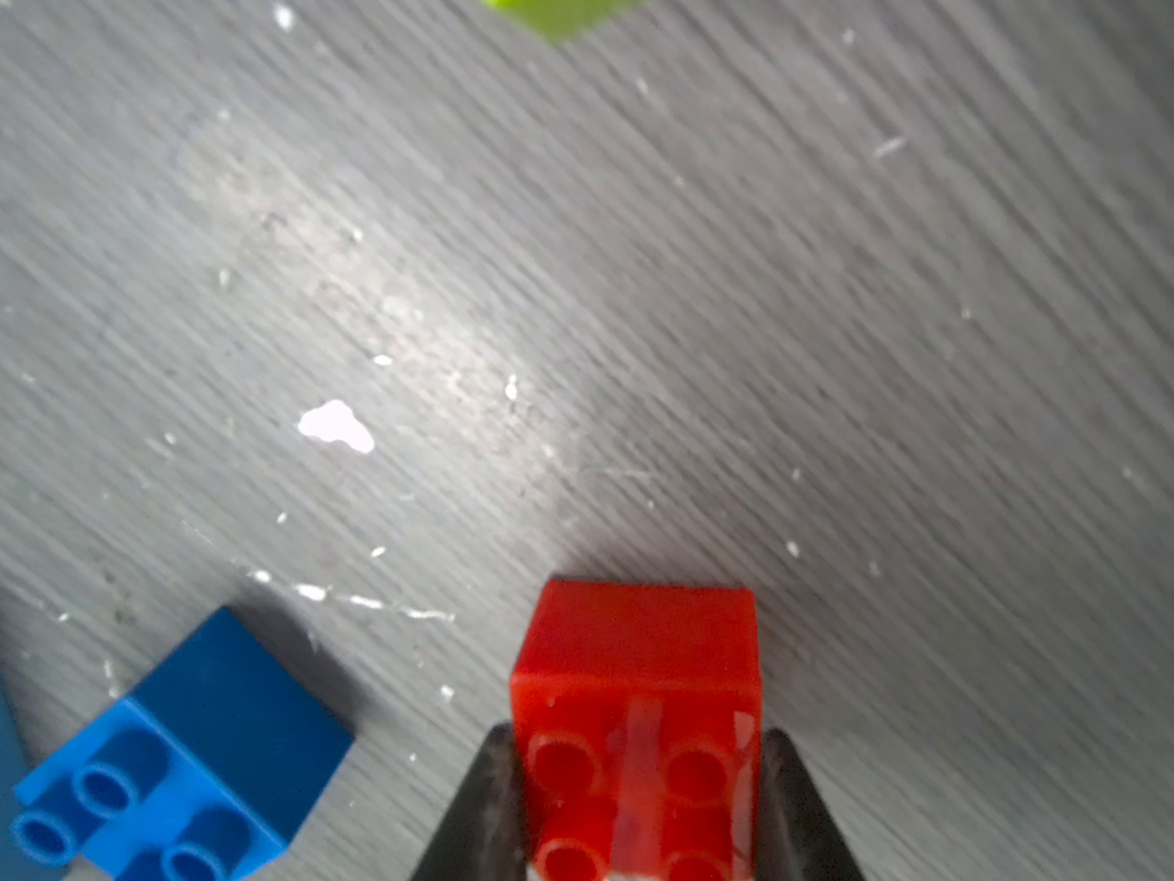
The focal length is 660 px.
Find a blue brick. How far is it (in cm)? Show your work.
Location: (181, 791)
Edge pixels: (113, 707), (254, 869)
Size in the image = √((254 - 113)² + (869 - 707)²) = 215 px
Actual size ≈ 3.0 cm
Distance = focal length · actual size / size in the image = 660 · 3.0 / 215 = 9.2 cm
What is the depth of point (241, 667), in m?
0.104
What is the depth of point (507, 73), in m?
0.078
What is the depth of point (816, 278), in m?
0.081
